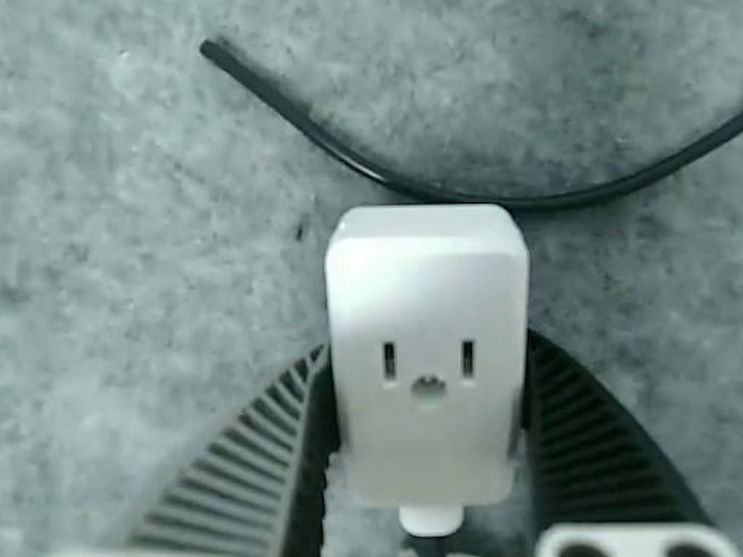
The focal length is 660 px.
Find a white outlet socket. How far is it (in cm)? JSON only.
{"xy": [427, 317], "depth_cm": 10.4}
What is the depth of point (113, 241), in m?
0.14
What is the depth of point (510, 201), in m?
0.14
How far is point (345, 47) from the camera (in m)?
0.14
